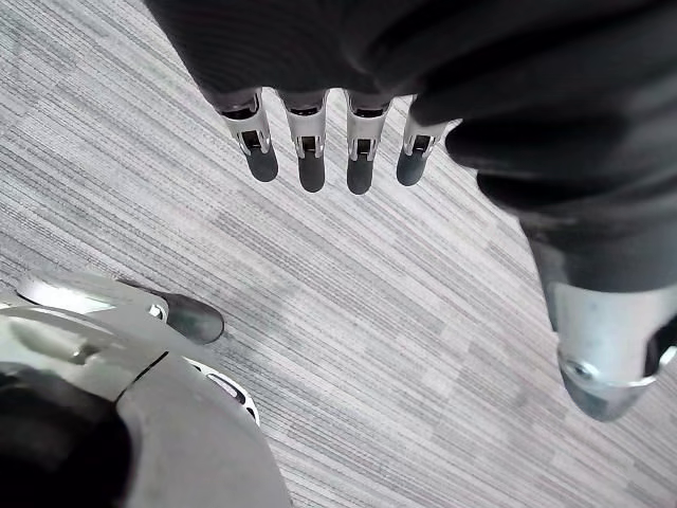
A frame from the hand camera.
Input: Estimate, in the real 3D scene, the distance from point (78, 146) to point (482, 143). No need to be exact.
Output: 0.65 m
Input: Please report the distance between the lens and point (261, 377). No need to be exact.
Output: 0.57 m
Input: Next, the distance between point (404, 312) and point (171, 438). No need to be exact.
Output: 0.59 m
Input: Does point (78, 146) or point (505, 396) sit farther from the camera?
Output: Point (505, 396)
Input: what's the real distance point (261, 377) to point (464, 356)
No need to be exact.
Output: 0.45 m
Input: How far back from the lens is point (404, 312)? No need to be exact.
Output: 0.69 m
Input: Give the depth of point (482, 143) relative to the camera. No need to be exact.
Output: 0.07 m
